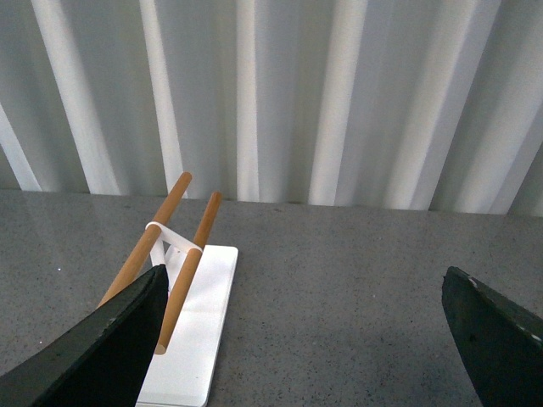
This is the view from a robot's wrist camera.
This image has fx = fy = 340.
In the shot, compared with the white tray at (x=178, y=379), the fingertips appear higher.
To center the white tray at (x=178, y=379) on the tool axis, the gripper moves 10.7cm to the left and 26.6cm down.
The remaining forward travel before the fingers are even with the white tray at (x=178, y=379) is 14.1cm.
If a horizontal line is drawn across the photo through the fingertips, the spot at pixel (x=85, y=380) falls below it.
